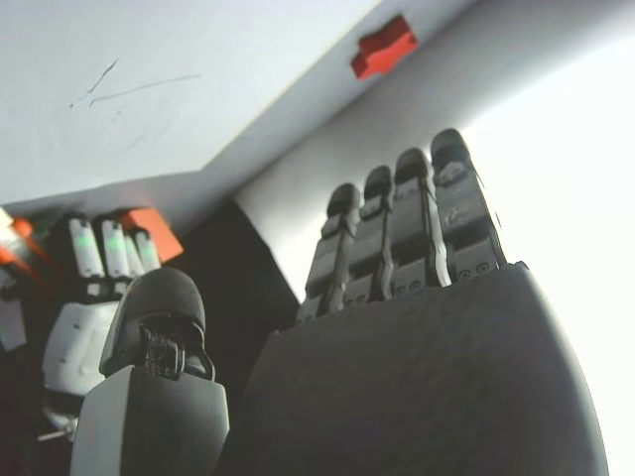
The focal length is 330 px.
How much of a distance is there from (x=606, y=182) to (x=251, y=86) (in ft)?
1.158

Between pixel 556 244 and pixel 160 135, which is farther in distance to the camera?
pixel 556 244

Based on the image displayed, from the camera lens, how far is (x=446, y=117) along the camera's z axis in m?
0.366

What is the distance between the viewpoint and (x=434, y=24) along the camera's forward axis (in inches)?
12.32

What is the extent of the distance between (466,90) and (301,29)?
0.219m

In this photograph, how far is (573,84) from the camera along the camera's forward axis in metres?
0.309

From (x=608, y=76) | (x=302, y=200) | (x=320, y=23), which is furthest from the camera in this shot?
(x=302, y=200)

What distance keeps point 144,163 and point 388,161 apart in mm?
269

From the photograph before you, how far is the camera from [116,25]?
12.9cm

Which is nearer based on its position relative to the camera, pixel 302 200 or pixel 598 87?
pixel 598 87

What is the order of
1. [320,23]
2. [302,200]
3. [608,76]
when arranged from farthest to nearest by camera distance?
[302,200], [608,76], [320,23]

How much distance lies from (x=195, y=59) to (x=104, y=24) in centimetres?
5.3

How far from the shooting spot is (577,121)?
0.320 metres

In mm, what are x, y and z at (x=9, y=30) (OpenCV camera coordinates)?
(-114, -77, 107)

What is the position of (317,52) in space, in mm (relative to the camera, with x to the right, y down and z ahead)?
(-16, -148, 240)

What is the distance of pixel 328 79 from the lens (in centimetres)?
30.1

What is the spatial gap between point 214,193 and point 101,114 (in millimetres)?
286

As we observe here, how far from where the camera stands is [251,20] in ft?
0.556

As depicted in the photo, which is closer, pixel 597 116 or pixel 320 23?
pixel 320 23

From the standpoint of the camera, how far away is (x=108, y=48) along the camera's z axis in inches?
5.42

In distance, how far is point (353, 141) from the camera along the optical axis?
42.1 cm

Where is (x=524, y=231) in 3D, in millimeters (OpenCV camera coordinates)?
(217, -26, 384)

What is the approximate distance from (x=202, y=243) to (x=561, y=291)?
0.563 m
